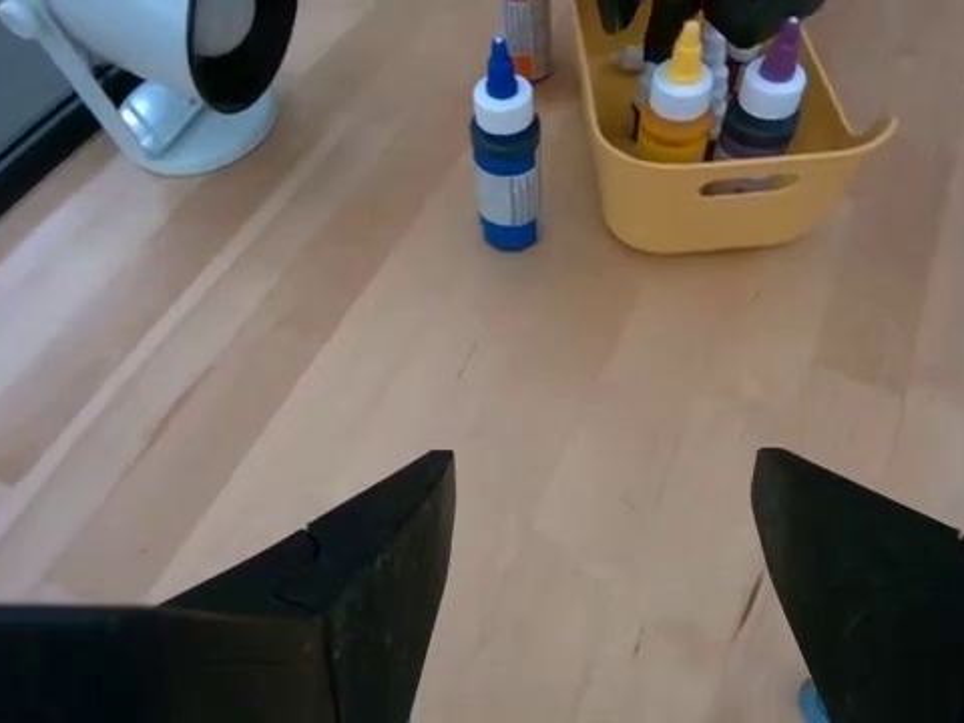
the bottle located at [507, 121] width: 32 mm
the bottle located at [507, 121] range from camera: 295 mm
